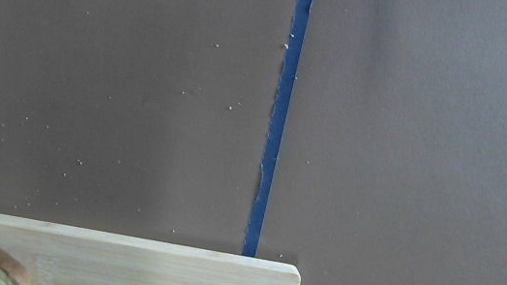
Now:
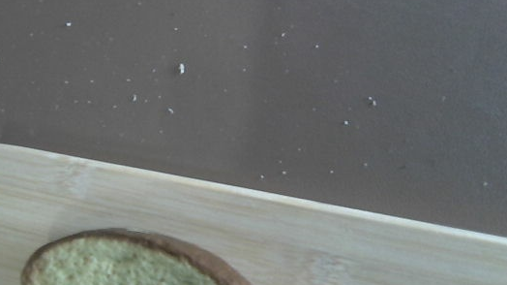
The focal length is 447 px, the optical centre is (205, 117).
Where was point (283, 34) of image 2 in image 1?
[26, 118]
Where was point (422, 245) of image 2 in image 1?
[95, 248]
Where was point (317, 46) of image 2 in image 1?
[48, 127]
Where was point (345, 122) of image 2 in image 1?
[64, 174]
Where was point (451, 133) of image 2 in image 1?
[122, 182]
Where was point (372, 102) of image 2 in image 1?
[80, 162]
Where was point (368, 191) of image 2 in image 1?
[76, 215]
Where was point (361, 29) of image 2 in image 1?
[73, 118]
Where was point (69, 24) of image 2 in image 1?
out of view
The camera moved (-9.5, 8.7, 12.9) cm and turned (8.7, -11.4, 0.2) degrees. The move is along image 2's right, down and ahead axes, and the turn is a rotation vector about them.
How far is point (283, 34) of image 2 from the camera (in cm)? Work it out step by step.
In image 1: (26, 118)
Lens distortion: small
Without the rotation = (26, 118) rotated by (-8.7, 11.4, -0.2) degrees = (122, 185)
Parallax in x = 122 - 283 = -161 px
Pixels from centre = 122 - 205 = -83 px
Depth = (focal length · move right - pixels from centre · move ahead) / parallax = (447 · (-9.5) - (-83) · 12.9) / (-161) = (-4246.5 - (-1070.7)) / (-161) = -3175.8 / (-161) = 19.7 cm
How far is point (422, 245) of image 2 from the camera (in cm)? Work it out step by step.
In image 1: (95, 248)
Lens distortion: small
Without the rotation = (95, 248) rotated by (-8.7, 11.4, -0.2) degrees = (183, 321)
Parallax in x = 183 - 422 = -239 px
Pixels from centre = 183 - 205 = -22 px
Depth = (focal length · move right - pixels from centre · move ahead) / parallax = (447 · (-9.5) - (-22) · 12.9) / (-239) = (-4246.5 - (-283.8)) / (-239) = -3962.7 / (-239) = 16.6 cm
